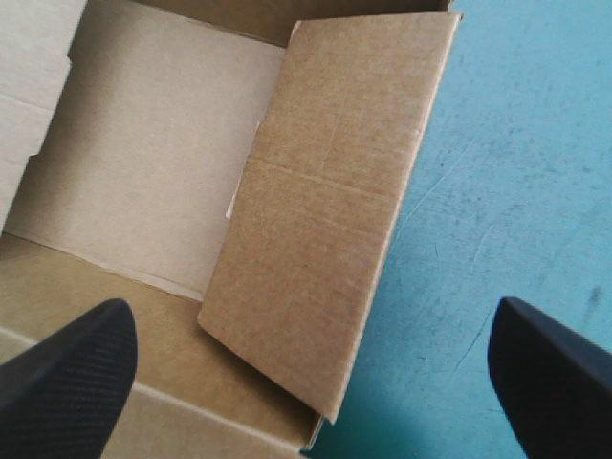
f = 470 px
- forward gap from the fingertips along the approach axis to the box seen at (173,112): 0.221 meters
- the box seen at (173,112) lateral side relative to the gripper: Left
